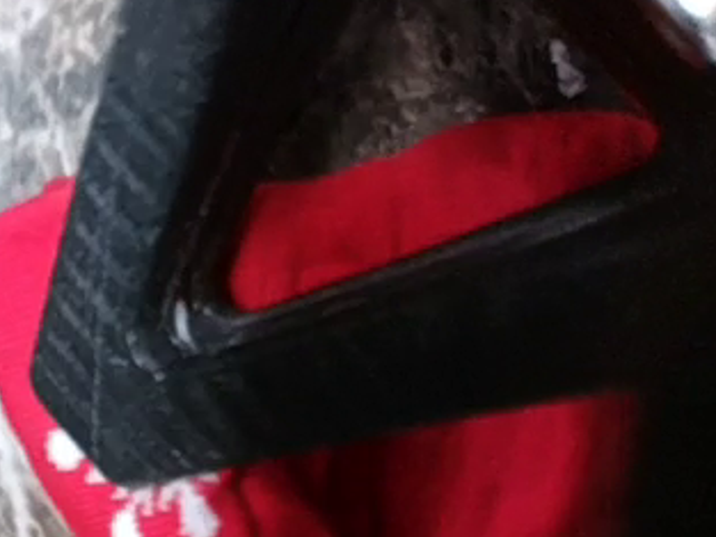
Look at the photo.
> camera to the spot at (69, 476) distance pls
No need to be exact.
Close to 7 cm.
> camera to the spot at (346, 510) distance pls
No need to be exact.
Close to 8 cm.
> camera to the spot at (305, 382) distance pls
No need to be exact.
Close to 5 cm.
